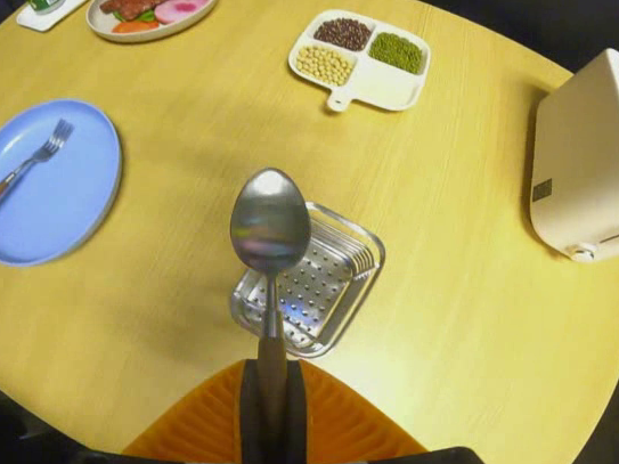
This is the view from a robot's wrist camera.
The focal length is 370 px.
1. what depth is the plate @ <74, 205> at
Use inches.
Roughly 12.9 inches from the viewpoint.
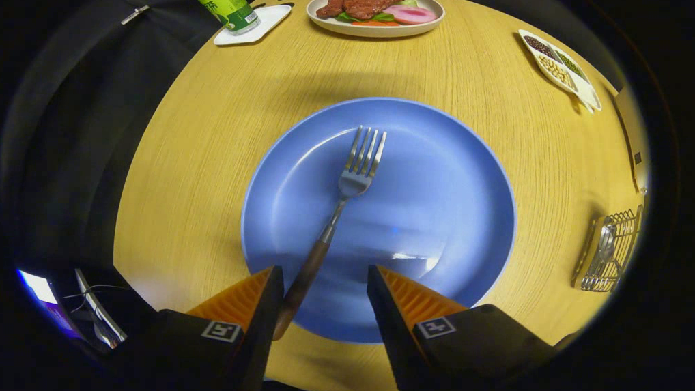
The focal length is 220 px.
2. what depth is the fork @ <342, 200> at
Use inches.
Roughly 6.6 inches from the viewpoint.
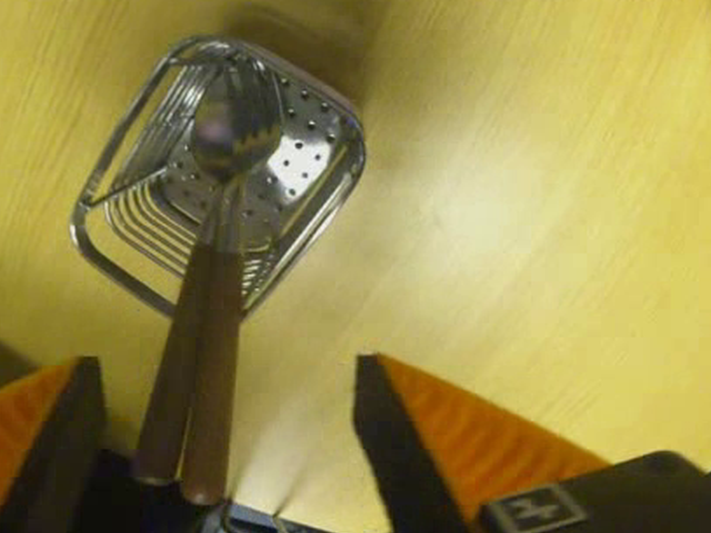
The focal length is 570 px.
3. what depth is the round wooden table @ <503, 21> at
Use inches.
Roughly 9.4 inches from the viewpoint.
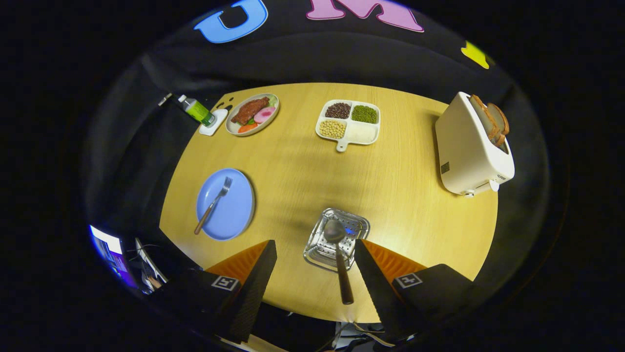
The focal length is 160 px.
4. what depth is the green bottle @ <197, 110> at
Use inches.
Roughly 16.3 inches from the viewpoint.
